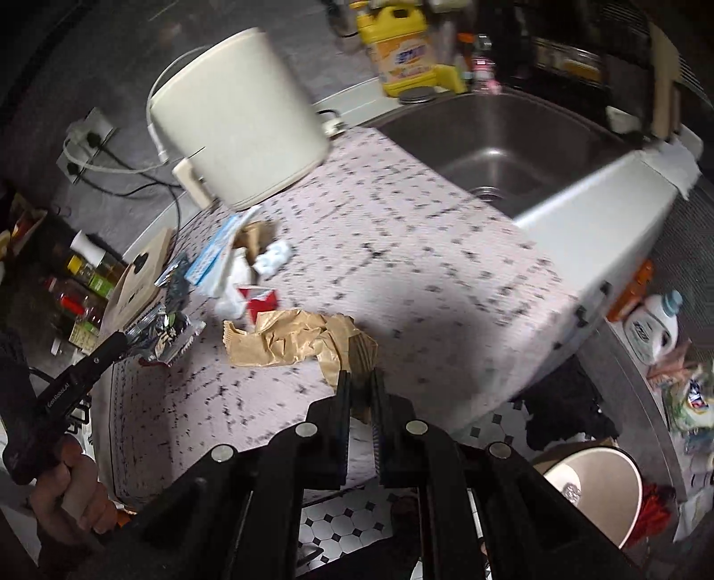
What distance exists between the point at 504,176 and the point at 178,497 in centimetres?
62.3

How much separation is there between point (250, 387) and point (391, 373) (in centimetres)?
13.1

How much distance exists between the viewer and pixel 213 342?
282 mm

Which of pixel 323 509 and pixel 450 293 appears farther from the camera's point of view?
pixel 323 509

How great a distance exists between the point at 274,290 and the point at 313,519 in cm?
114.1

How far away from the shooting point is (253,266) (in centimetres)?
28.6

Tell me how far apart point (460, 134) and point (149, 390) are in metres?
0.703

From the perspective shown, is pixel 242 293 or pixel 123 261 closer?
pixel 242 293

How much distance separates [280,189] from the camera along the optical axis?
374mm

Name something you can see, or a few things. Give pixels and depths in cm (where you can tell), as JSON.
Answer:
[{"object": "yellow detergent jug", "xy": [406, 49]}, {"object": "steel sink", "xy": [504, 147], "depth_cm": 44.1}, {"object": "crumpled brown paper bag", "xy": [299, 338], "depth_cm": 17.5}, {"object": "beige trash bin", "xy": [598, 486]}, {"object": "white crumpled tissue", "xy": [272, 259], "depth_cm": 28.0}]

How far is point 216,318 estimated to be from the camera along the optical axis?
0.300 metres

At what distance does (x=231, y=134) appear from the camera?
0.282 meters

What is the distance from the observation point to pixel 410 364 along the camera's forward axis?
0.191m

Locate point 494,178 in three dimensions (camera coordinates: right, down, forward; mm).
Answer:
(283, -262, 471)

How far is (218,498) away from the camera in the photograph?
4.6cm

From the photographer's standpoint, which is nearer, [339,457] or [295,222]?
[339,457]

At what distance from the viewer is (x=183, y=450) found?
0.223 metres

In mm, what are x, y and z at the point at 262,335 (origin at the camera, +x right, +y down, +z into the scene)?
(-59, 19, 166)
